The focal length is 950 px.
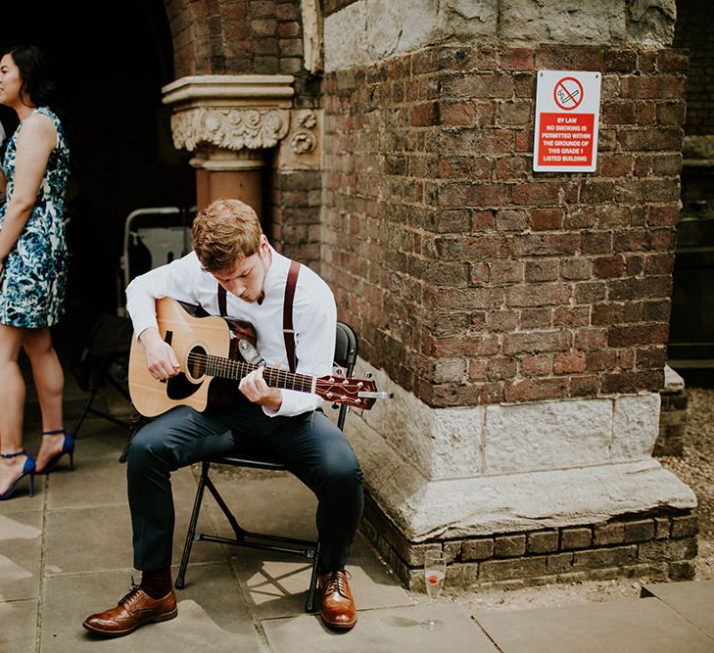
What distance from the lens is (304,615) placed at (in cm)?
349

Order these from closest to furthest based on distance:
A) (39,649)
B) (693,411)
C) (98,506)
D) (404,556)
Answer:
(39,649) → (404,556) → (98,506) → (693,411)

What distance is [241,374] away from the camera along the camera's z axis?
3.38 metres

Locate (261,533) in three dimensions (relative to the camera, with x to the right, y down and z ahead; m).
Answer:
(-0.42, 0.92, 4.24)

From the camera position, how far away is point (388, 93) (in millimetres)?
4051

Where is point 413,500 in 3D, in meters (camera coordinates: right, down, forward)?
(0.23, 0.69, 3.78)

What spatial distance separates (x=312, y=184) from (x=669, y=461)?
2655 millimetres

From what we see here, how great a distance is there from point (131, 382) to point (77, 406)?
2838mm

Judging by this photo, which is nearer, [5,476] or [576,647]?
[576,647]

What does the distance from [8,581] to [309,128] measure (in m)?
2.70

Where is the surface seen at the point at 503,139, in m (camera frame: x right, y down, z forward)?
(0.56, -0.71, 3.59)

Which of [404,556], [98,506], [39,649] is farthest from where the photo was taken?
[98,506]

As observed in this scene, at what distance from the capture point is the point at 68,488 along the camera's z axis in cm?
474

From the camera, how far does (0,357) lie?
4.54 metres

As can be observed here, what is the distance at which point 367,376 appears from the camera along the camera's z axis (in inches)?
129

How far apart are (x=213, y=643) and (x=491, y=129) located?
2.11 meters

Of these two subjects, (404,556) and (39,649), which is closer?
(39,649)

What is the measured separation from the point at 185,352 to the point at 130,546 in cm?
106

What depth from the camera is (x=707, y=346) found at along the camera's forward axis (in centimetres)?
736

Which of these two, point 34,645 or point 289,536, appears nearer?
point 34,645

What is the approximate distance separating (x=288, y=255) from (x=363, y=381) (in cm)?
209

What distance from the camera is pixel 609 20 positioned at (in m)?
3.65

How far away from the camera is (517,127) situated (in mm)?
3598
